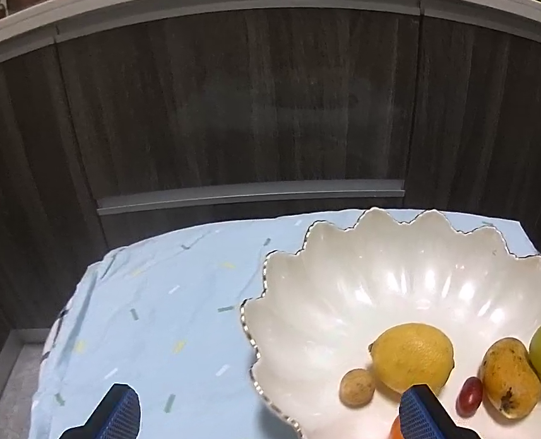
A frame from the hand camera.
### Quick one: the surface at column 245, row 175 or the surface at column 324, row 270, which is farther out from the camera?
The surface at column 245, row 175

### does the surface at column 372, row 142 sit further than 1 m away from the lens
Nope

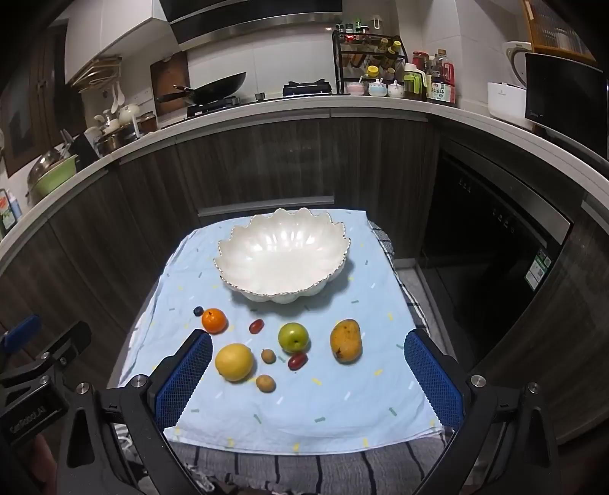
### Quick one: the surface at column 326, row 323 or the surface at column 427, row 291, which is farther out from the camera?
The surface at column 427, row 291

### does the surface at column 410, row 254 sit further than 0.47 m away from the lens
Yep

